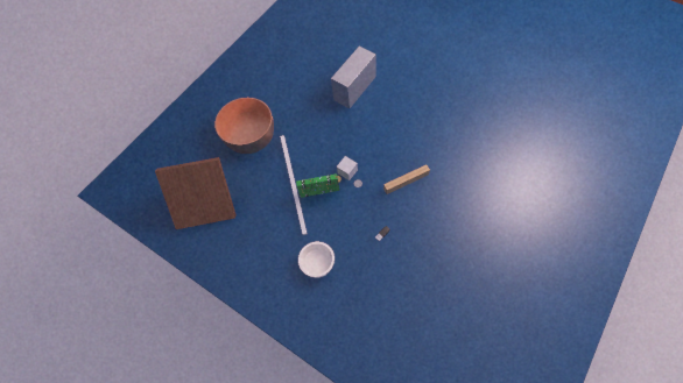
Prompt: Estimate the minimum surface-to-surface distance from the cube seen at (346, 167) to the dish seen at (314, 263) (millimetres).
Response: 168 mm

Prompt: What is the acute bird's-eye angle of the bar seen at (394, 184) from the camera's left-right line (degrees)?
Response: 25 deg

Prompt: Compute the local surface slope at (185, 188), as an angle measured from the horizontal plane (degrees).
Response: 51 deg

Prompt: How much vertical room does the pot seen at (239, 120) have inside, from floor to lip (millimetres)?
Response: 48 mm

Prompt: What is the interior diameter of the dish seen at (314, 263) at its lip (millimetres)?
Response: 66 mm

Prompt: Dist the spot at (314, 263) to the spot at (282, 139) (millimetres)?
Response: 322 mm

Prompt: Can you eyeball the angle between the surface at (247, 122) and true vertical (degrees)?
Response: 90 deg

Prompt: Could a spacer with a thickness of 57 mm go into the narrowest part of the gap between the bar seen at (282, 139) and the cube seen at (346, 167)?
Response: yes

